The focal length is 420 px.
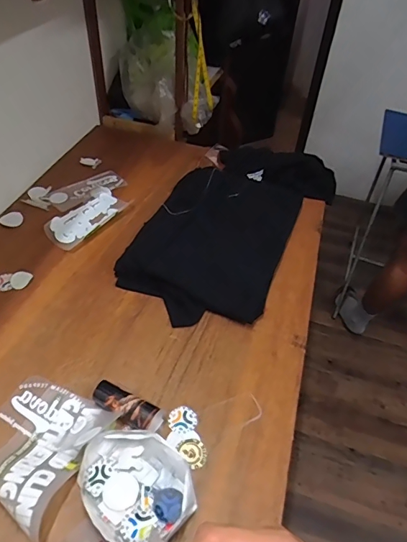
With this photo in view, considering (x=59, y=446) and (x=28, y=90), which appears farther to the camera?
(x=28, y=90)

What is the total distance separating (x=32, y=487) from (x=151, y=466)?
193mm

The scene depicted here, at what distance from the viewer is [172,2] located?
1248 millimetres

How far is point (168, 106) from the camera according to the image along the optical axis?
1.47 m

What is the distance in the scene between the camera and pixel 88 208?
4.088 ft

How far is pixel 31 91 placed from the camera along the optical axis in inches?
50.45

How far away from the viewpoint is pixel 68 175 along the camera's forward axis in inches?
54.40

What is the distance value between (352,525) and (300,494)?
0.624 feet

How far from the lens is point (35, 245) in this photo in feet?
3.69

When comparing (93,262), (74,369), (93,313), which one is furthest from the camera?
(93,262)

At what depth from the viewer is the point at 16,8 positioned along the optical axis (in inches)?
44.62

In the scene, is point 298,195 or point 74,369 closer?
point 74,369

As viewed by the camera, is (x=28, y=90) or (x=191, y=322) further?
(x=28, y=90)

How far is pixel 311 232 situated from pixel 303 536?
3.349ft

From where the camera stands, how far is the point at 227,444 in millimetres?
788

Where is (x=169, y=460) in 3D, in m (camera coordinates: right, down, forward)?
(-0.060, 0.330, 0.731)

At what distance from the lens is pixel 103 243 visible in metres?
1.12

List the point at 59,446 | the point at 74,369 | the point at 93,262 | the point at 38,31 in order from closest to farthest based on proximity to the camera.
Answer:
the point at 59,446 → the point at 74,369 → the point at 93,262 → the point at 38,31

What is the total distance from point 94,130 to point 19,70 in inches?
15.52

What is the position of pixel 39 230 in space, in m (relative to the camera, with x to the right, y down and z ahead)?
(-0.456, -0.113, 1.164)

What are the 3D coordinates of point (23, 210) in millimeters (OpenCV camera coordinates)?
(-525, -175, 1223)

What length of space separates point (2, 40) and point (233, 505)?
126.6 centimetres

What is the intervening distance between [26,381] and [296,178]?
39.69 inches
